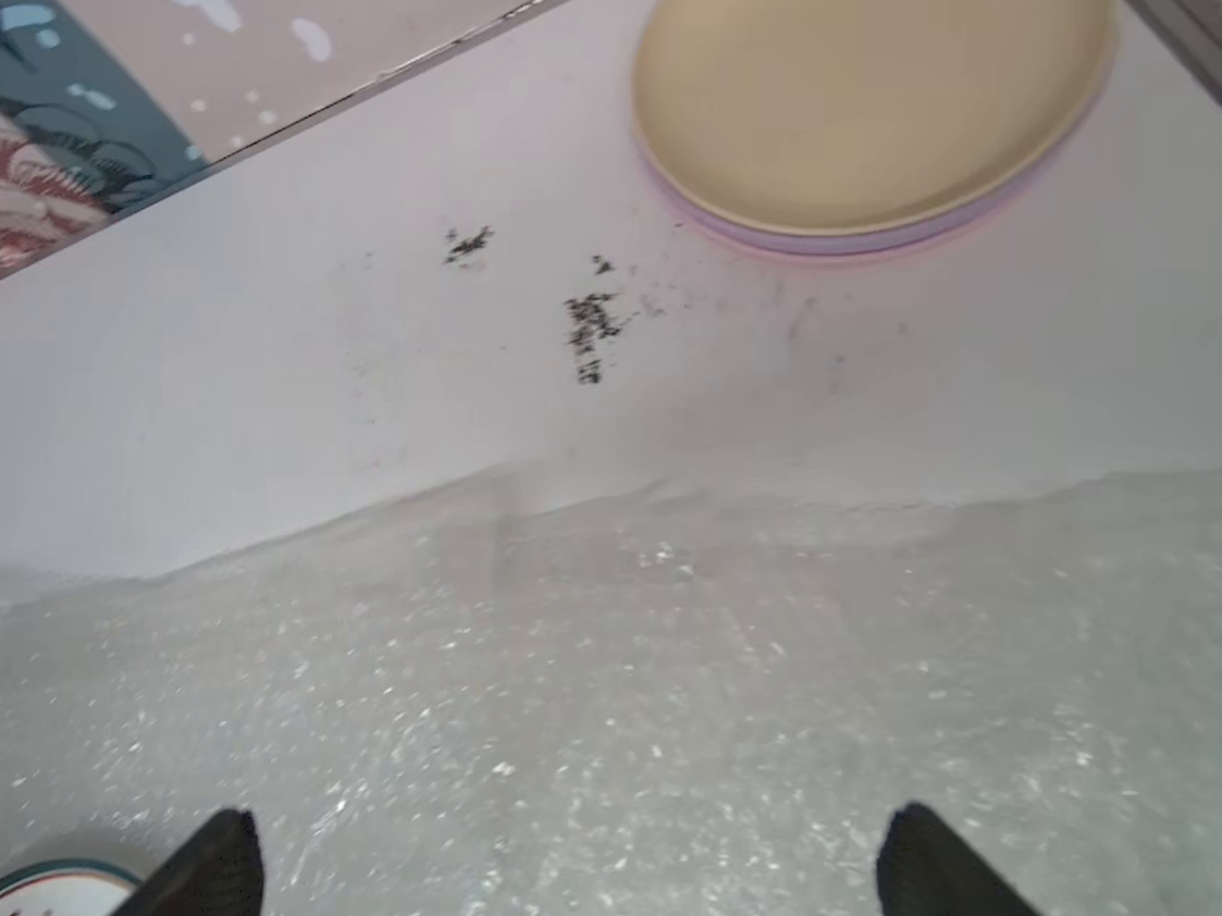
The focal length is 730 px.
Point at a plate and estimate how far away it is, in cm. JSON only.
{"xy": [874, 50], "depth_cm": 33.8}
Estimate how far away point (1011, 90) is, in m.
0.301
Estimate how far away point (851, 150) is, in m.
0.322
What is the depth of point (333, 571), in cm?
34.8
